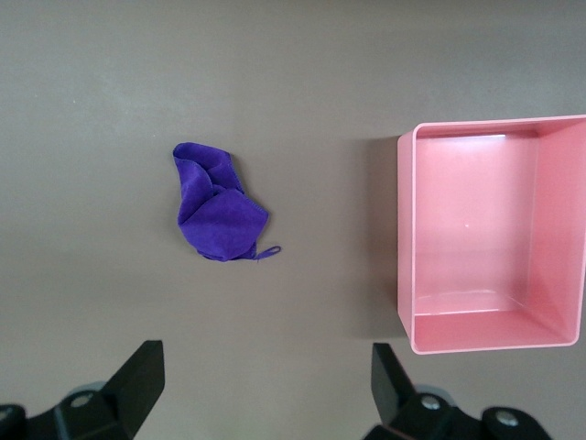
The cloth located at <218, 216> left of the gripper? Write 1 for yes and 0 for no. 1
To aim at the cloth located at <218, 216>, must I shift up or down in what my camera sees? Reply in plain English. To aim directly at the cloth located at <218, 216>, the end effector must shift, in its own camera frame, up.
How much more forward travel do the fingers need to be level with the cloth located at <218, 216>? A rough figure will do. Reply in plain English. Moving straight along its axis, the tool tip reaches the level of the cloth located at <218, 216> after 36 cm.
